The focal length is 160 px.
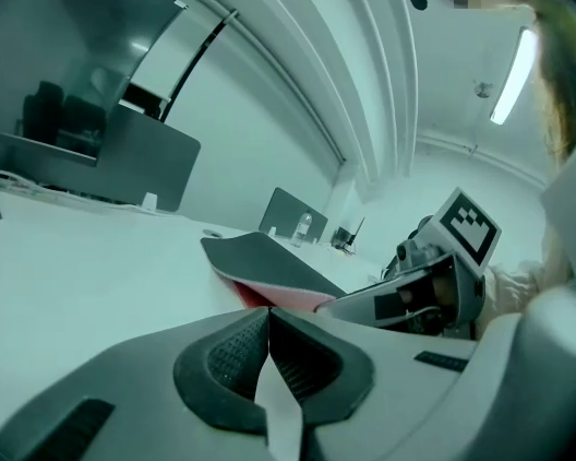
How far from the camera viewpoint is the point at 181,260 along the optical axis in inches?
10.13

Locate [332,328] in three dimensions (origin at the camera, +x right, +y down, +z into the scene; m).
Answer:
(0.022, 0.048, 0.074)

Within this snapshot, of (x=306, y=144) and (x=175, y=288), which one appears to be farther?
(x=306, y=144)

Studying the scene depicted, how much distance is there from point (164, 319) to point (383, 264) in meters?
2.74

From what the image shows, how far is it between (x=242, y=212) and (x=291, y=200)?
1.089 ft

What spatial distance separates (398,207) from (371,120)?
1454 mm

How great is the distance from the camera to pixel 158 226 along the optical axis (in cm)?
33.0

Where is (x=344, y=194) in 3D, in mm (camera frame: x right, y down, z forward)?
(654, -405, 1859)

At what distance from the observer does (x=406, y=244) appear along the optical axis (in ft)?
0.56

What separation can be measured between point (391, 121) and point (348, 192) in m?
0.86

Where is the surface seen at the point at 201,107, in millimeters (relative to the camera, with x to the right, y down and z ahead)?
(-386, -569, 585)

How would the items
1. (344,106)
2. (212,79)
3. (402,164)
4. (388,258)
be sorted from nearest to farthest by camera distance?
(212,79) < (344,106) < (402,164) < (388,258)

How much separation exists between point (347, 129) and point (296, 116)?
55.0 centimetres

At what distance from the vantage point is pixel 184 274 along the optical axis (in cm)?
22.4

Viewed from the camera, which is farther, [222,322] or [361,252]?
[361,252]

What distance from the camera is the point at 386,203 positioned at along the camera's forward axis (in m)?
2.44

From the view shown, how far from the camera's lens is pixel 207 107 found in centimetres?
60.8

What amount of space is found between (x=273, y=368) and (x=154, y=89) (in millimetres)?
909

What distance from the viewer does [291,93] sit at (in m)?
0.95

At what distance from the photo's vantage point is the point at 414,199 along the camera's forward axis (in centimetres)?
223.3

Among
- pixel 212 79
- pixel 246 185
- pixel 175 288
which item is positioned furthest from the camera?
pixel 246 185

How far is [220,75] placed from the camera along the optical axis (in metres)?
0.58

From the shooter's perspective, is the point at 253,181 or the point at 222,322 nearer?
the point at 222,322
